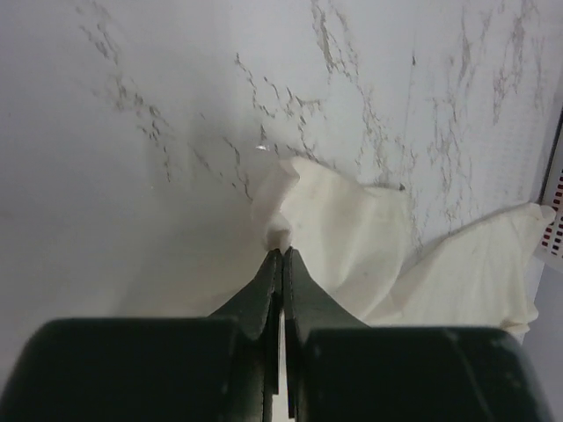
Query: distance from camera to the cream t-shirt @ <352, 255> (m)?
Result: 0.21 m
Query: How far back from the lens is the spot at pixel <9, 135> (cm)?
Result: 10 cm
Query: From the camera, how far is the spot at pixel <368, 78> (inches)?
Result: 8 in
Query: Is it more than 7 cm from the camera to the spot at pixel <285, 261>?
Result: yes
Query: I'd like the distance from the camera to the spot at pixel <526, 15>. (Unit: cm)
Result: 31 cm
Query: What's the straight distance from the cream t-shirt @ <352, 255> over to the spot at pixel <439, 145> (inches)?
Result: 5 in
